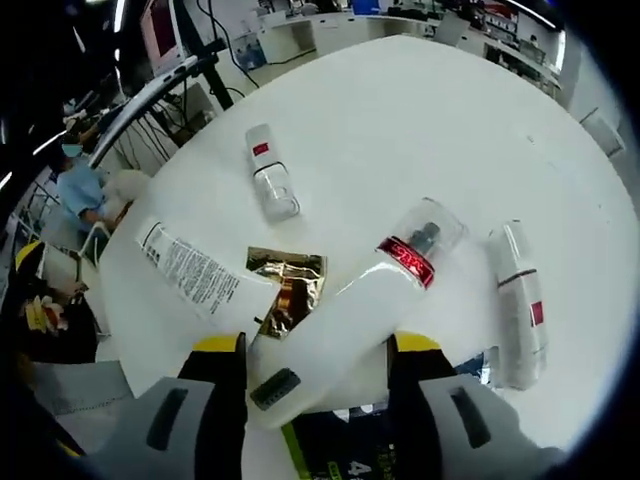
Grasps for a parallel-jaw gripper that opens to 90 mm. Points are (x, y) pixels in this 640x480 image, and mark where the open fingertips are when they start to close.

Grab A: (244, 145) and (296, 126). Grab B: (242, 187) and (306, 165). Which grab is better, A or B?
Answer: B

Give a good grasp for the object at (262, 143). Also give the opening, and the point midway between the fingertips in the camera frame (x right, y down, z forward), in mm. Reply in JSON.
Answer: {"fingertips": [[248, 178], [294, 159]], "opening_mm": 50, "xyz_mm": [-45, -71, 198]}

